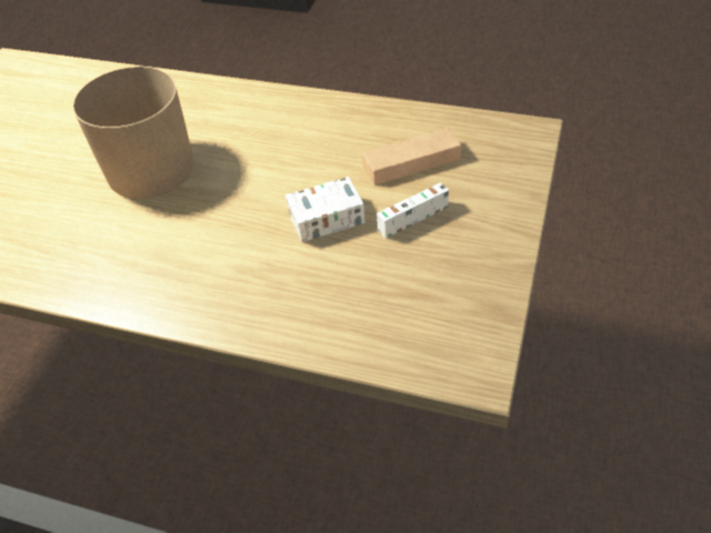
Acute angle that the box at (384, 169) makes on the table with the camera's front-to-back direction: 73 degrees
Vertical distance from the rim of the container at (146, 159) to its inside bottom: 122 millimetres
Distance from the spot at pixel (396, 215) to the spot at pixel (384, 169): 100 millimetres
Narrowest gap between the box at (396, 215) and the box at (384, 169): 64 millimetres
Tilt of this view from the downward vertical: 41 degrees
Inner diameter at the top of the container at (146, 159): 135 millimetres
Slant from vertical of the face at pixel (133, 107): 2 degrees
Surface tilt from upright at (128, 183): 3 degrees
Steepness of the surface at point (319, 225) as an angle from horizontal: 90 degrees
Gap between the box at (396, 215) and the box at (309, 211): 22 millimetres
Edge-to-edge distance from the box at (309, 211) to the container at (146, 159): 171 millimetres
